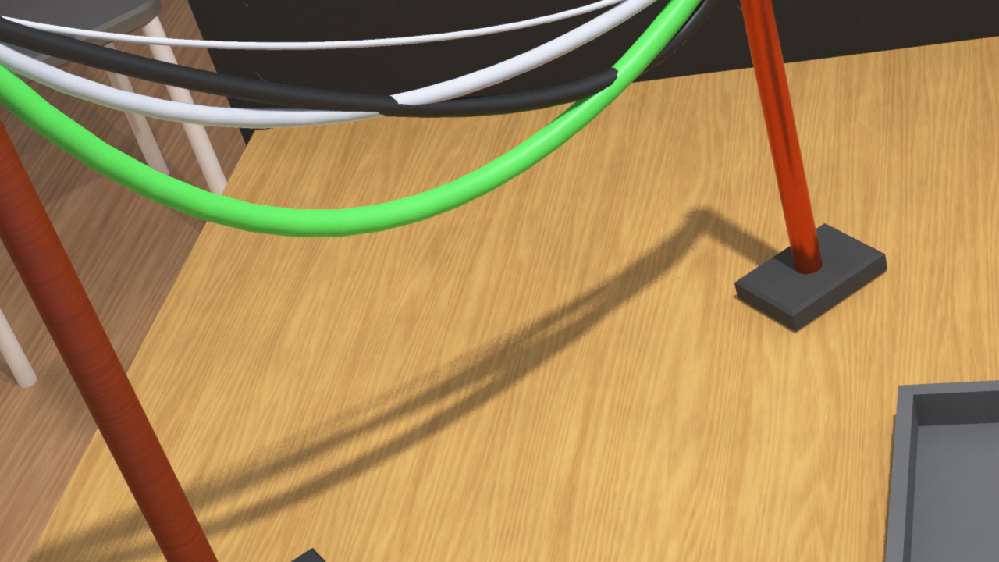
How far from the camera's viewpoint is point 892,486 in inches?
34.04

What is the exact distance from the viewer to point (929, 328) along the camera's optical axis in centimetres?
98.8

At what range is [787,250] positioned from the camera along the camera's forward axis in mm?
1052

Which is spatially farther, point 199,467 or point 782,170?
point 199,467

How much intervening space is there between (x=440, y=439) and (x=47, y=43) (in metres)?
0.377

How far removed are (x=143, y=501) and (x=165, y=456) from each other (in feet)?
0.077

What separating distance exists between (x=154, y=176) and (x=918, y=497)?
1.313ft

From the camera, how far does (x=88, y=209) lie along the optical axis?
10.017 ft

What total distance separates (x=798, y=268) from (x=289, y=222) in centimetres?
33.9

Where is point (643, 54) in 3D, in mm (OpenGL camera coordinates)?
(72, 114, -902)

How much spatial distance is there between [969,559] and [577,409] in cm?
25.0

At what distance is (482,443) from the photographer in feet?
3.307

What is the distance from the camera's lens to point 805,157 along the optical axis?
115.2 cm

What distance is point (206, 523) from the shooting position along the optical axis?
1015mm

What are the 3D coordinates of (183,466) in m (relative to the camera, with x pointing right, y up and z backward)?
(-0.186, -0.109, -1.062)

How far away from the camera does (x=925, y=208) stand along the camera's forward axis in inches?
42.35

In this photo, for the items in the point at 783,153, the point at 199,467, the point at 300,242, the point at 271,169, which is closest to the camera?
the point at 783,153

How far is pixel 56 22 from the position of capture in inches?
100.34

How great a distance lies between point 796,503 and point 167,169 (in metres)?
2.305

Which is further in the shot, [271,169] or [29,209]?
[271,169]

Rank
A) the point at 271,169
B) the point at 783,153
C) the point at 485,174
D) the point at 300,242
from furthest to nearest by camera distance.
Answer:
the point at 271,169 → the point at 300,242 → the point at 783,153 → the point at 485,174

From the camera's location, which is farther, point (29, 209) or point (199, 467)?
point (199, 467)

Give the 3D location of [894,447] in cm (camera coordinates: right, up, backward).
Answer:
(19.4, -8.2, -88.5)
